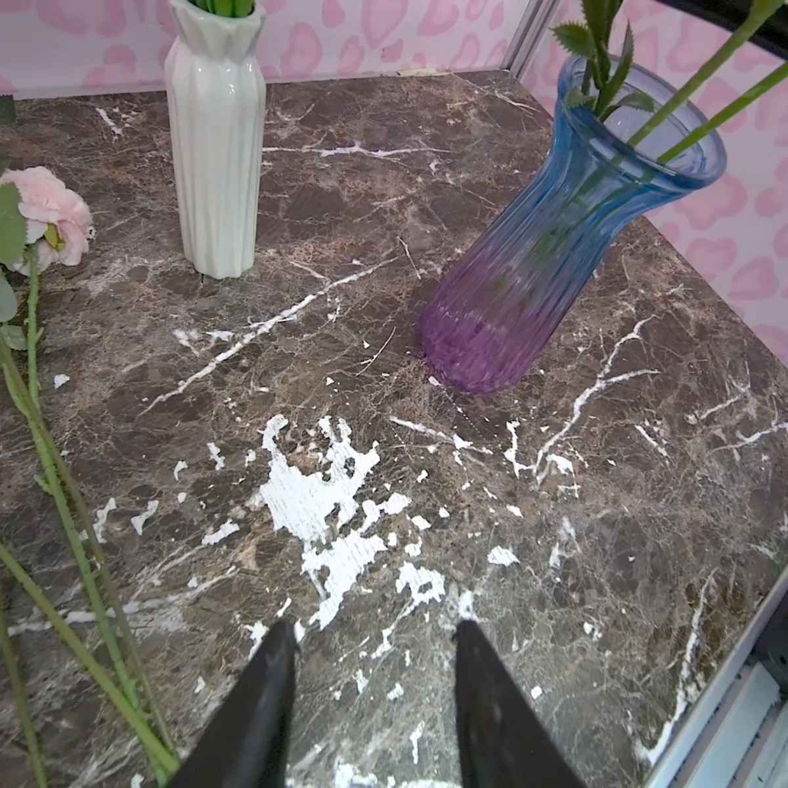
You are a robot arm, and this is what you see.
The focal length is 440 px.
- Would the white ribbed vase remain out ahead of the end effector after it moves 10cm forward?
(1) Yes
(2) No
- 1
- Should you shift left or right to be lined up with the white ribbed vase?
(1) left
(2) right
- 1
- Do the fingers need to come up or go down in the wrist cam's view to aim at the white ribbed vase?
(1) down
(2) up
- 2
